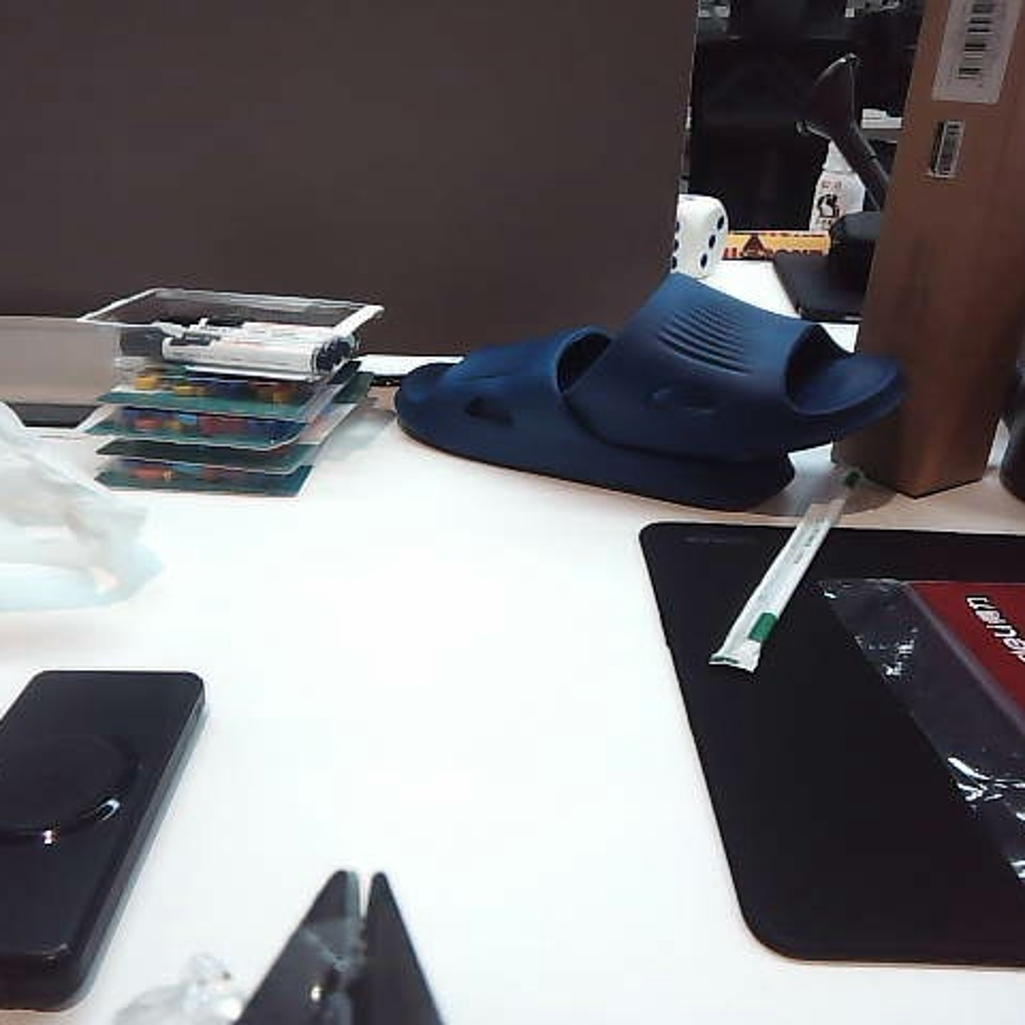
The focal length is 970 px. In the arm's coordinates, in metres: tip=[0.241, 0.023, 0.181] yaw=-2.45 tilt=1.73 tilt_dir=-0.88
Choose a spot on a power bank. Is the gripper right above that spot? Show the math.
Power bank: at (28, 827)
Where the gripper would land: below the picture
Gap right in the picture ~ -0.126 m
Gap up in the picture ~ 0.171 m
Picture right, in the arm's axes = (cos(yaw), sin(yaw)) = (cos(-2.45), sin(-2.45)) = (-0.770, -0.638)
Picture up, in the arm's axes = (-sin(yaw), cos(yaw)) = (0.638, -0.770)
Move = gap right * picture right + gap up * picture up = -0.126 * (-0.770, -0.638) + 0.171 * (0.638, -0.770) = (0.206, -0.051) m
Target = tip + move = (0.241, 0.023) + (0.206, -0.051) = (0.447, -0.028) m
Length of the move = sqrt(0.206**2 + (-0.051)**2) = 0.212 m
Lined up (within 0.02 m)? 0.212 >= 0.02, so no
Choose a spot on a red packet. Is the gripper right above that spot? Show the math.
Red packet: at (1023, 686)
Where the gripper would land: below the picture
Gap right in the picture ~ 0.243 m
Gap up in the picture ~ 0.275 m
Picture right, in the arm's axes = (cos(yaw), sin(yaw)) = (cos(-2.45), sin(-2.45)) = (-0.770, -0.638)
Picture up, in the arm's axes = (-sin(yaw), cos(yaw)) = (0.638, -0.770)
Move = gap right * picture right + gap up * picture up = 0.243 * (-0.770, -0.638) + 0.275 * (0.638, -0.770) = (-0.012, -0.367) m
Target = tip + move = (0.241, 0.023) + (-0.012, -0.367) = (0.229, -0.344) m
Length of the move = sqrt((-0.012)**2 + (-0.367)**2) = 0.367 m
Lined up (within 0.02 m)? 0.367 >= 0.02, so no
